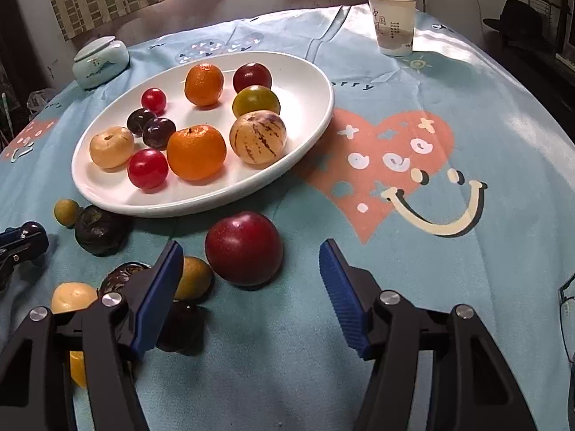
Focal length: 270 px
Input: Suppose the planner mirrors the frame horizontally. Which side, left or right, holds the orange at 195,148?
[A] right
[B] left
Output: A
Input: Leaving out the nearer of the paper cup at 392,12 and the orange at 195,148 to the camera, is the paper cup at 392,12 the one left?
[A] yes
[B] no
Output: A
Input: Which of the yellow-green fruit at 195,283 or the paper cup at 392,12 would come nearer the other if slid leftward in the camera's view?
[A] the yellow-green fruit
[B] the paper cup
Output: B
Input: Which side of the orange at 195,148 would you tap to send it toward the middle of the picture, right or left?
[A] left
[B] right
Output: A
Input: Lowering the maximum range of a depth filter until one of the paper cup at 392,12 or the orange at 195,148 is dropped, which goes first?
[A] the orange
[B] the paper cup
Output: B
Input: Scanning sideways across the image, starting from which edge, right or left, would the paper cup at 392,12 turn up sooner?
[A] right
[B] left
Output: A
